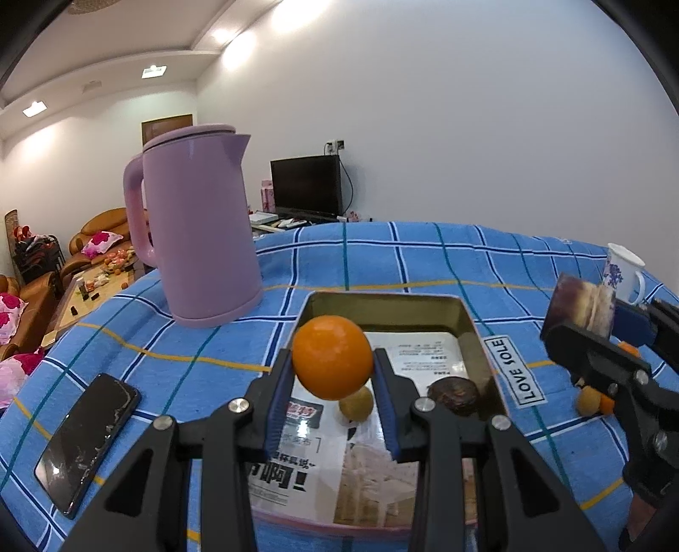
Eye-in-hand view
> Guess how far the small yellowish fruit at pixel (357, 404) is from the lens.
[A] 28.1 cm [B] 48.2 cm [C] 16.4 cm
C
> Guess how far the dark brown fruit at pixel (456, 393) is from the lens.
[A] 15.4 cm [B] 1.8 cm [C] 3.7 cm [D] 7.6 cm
A
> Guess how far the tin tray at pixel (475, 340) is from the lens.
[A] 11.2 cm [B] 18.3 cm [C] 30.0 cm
B
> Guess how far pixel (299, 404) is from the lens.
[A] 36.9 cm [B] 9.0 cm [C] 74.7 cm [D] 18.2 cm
D
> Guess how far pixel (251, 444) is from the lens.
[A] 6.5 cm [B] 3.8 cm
A
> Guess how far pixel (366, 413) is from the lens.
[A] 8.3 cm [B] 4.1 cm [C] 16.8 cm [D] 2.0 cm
C
